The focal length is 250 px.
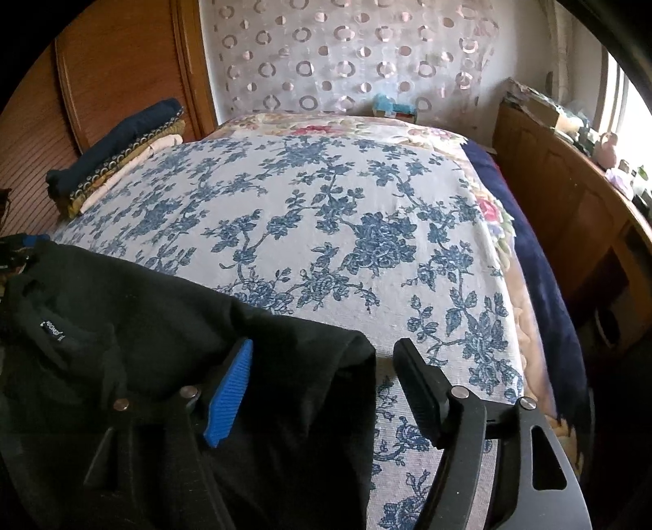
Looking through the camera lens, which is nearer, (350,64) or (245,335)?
(245,335)

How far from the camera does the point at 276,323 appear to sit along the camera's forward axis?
0.117m

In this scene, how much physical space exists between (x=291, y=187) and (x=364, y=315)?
0.154 metres

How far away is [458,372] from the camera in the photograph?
0.119 meters

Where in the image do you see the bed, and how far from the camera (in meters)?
[326, 212], 0.210 meters

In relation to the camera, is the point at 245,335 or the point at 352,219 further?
the point at 352,219

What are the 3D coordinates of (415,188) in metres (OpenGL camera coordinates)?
(0.092, 0.092, -0.232)

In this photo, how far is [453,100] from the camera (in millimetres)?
1360

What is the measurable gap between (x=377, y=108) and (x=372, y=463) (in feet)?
6.486

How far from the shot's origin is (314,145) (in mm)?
298

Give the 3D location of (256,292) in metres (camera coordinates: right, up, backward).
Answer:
(-0.044, -0.009, -0.159)

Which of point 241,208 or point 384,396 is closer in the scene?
point 384,396

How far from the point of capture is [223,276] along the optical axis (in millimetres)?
169

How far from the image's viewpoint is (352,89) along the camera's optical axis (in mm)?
1535

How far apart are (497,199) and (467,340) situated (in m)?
0.805

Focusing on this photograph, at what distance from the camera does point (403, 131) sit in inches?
41.08

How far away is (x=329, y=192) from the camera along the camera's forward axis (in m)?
0.229

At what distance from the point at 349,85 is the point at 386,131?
35.60 inches
